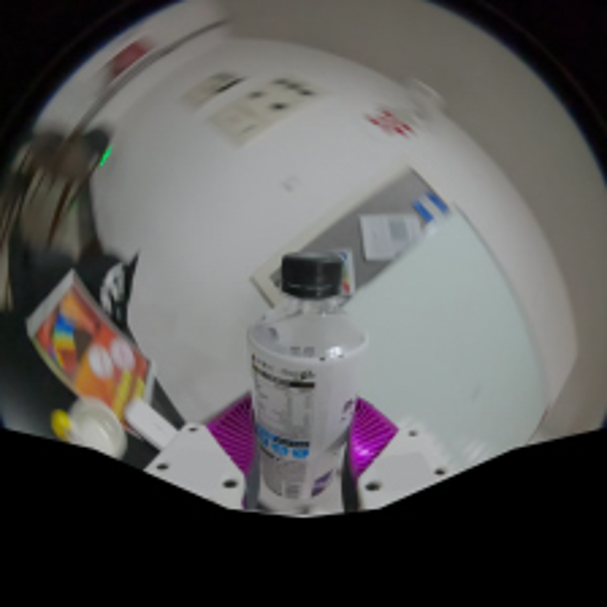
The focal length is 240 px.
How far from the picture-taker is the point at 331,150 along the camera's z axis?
1.107 meters

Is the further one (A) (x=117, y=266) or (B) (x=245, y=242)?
(B) (x=245, y=242)

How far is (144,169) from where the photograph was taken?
50.05 inches

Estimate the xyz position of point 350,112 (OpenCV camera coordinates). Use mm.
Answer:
(295, -1194, 1099)

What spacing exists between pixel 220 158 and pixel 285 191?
511 millimetres

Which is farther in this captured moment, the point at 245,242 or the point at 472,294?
the point at 245,242

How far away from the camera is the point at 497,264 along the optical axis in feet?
2.165

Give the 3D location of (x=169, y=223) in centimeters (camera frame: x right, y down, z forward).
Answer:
(-80.9, -47.7, 120.3)

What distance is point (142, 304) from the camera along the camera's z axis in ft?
3.947

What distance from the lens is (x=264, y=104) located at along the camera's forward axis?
115.5cm

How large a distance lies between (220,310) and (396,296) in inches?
33.14

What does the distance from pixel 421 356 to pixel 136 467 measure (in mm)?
752

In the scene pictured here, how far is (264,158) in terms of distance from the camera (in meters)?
1.147

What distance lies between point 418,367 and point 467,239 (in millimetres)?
483

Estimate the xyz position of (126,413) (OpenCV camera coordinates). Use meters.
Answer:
(-0.307, 0.190, 0.283)

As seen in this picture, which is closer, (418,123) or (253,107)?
(418,123)

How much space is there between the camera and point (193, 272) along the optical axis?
1167 mm

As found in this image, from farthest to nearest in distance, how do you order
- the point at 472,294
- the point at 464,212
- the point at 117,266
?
the point at 464,212
the point at 472,294
the point at 117,266

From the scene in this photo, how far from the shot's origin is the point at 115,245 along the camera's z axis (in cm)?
126.6

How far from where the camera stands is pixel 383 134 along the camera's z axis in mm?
1075

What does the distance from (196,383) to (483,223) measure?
1.843 metres

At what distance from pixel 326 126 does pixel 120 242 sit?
1.572m

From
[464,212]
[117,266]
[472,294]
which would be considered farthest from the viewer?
[464,212]
